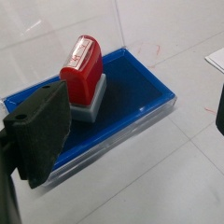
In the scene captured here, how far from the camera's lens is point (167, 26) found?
0.276 meters

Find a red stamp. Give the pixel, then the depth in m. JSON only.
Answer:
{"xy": [83, 75], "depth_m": 0.144}

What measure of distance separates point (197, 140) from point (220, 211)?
0.194 feet

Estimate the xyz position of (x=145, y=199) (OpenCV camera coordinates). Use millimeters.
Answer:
(25, 66, 151)

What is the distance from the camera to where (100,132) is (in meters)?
0.167

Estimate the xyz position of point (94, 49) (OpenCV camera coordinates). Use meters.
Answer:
(-0.013, -0.048, 0.157)

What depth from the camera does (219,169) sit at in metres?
0.162

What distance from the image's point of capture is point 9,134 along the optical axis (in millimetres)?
74

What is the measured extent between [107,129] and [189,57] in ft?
0.478

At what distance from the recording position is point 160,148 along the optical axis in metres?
0.174

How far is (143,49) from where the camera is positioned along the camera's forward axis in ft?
0.821

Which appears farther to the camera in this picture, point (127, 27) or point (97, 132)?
point (127, 27)

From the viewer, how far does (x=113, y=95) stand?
0.625ft

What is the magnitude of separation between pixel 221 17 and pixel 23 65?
0.281 meters

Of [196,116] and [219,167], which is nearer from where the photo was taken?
[219,167]

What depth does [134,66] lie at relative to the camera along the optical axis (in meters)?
0.211

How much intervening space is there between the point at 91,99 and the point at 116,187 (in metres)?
0.071

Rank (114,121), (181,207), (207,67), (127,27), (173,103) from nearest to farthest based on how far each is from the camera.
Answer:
(181,207) → (114,121) → (173,103) → (207,67) → (127,27)
